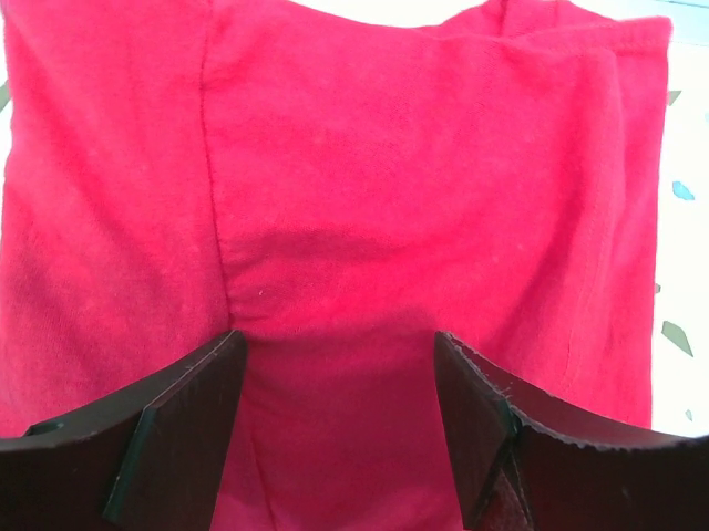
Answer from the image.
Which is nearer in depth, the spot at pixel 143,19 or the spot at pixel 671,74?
spot at pixel 143,19
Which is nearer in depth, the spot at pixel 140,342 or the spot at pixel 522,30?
spot at pixel 140,342
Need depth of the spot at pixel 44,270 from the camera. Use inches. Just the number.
5
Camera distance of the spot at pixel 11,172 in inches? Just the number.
5
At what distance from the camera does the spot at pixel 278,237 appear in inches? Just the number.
6
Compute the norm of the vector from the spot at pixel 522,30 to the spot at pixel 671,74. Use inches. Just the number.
3
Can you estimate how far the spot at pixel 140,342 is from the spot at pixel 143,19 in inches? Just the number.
4
